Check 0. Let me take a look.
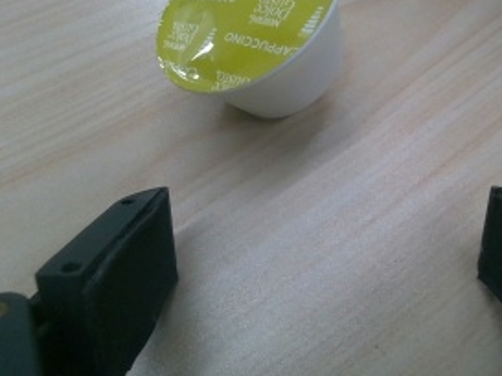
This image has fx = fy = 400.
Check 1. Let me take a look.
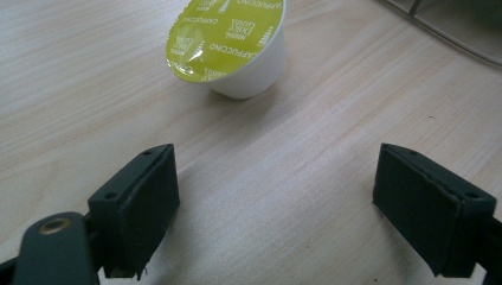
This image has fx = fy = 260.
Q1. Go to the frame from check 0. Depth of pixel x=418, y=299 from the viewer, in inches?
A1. Approximately 3.8 inches.

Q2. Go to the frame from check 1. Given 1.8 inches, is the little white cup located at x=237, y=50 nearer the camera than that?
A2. No.

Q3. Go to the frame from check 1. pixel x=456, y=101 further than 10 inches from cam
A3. No.

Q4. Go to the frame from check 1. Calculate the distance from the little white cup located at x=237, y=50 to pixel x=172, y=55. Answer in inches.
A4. Approximately 1.2 inches.

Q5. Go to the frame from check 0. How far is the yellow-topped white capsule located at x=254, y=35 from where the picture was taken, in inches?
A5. Approximately 4.1 inches.

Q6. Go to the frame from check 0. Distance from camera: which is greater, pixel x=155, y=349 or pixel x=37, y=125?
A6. Pixel x=37, y=125.

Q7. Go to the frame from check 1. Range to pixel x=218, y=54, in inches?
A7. Approximately 4.1 inches.

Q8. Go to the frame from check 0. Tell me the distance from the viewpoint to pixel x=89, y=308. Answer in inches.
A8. Approximately 2.5 inches.

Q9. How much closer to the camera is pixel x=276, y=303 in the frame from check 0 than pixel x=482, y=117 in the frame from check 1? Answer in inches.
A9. 0.9 inches.

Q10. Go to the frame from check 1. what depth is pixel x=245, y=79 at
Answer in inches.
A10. Approximately 4.2 inches.

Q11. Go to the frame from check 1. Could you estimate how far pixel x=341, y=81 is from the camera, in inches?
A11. Approximately 5.3 inches.

